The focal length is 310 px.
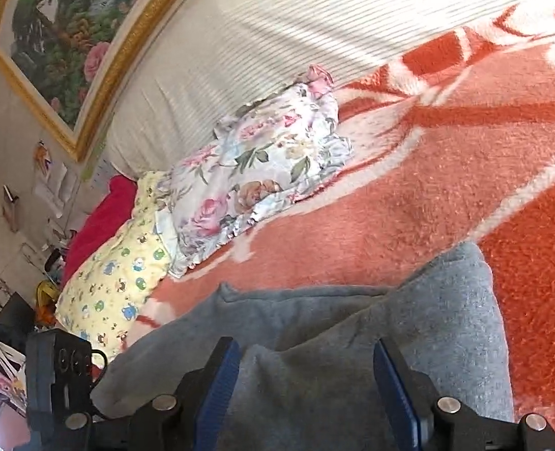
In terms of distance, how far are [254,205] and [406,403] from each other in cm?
49.5

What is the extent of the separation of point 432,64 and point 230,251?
0.49 meters

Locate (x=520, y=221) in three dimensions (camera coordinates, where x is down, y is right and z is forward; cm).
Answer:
(-0.9, 17.0, 17.3)

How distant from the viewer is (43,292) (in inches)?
77.16

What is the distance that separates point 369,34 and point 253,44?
225mm

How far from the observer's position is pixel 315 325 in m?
0.25

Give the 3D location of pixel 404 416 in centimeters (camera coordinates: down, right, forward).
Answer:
(5.0, 3.3, 6.6)

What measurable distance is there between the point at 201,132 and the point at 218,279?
1.283 ft

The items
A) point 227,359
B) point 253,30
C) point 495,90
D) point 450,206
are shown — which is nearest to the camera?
point 227,359

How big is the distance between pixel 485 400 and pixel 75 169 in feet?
5.85

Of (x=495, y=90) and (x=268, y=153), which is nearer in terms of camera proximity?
(x=495, y=90)

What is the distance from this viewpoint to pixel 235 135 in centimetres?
60.9

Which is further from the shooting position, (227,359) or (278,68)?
(278,68)

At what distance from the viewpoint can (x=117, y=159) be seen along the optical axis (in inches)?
33.61

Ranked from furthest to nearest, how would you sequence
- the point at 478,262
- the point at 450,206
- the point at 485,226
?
the point at 450,206 > the point at 485,226 > the point at 478,262

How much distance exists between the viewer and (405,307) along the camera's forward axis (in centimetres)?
13.8

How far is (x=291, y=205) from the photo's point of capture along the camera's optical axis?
0.48m

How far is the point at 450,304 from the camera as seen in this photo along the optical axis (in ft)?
0.40

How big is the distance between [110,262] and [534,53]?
899 millimetres

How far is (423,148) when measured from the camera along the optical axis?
34.0 centimetres

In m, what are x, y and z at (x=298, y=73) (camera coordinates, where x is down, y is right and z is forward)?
(-0.306, 0.036, 0.575)

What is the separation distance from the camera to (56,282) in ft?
6.70

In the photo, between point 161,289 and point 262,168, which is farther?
point 161,289
